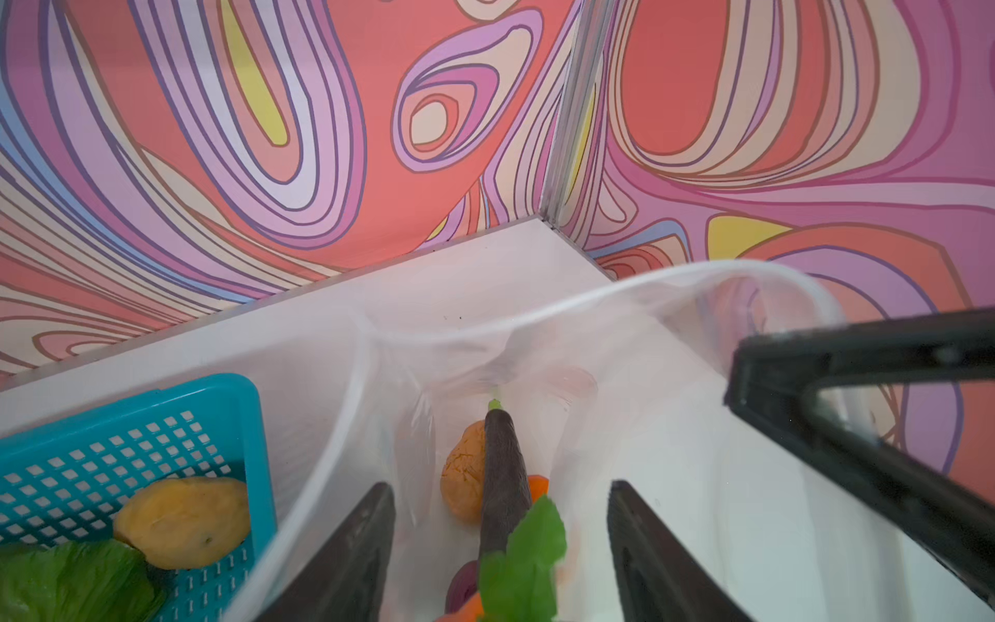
where's the lettuce at (91, 588) from the tool tip, lateral vertical and depth
I need it in inches.
Answer:
10.4in left, 6.6in down, 2.6in forward
